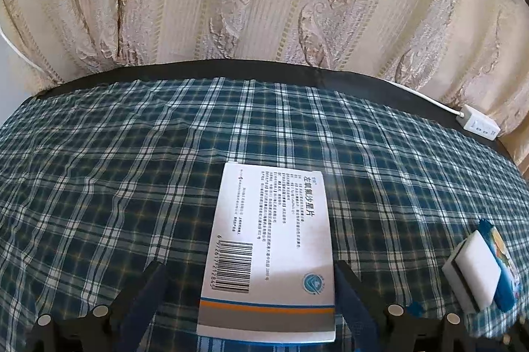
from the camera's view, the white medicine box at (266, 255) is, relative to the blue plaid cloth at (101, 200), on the right.
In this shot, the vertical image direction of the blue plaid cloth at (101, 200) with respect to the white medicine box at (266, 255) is up.
